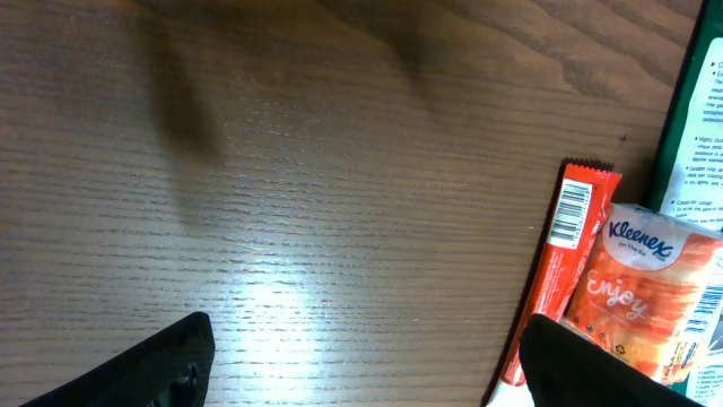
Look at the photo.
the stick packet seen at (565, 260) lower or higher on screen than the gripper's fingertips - higher
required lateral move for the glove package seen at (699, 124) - right
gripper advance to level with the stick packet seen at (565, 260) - 83 mm
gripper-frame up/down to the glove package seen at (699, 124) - up: 27 mm
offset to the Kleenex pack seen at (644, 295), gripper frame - right: 130 mm, then down: 40 mm, then forward: 62 mm
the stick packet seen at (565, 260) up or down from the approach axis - down
